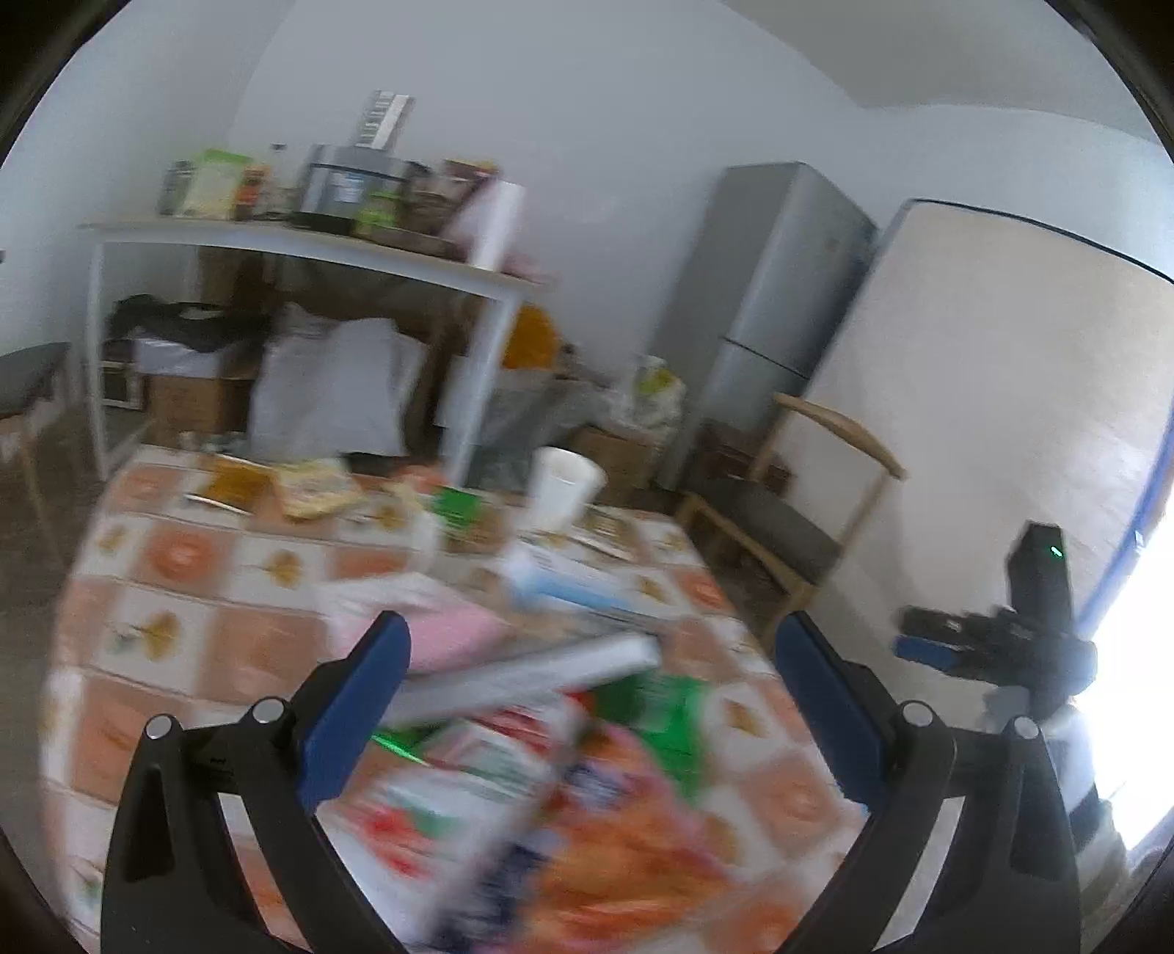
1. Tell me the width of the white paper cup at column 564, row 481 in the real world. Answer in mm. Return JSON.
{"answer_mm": 77}
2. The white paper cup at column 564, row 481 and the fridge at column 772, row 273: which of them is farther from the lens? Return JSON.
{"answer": "fridge"}
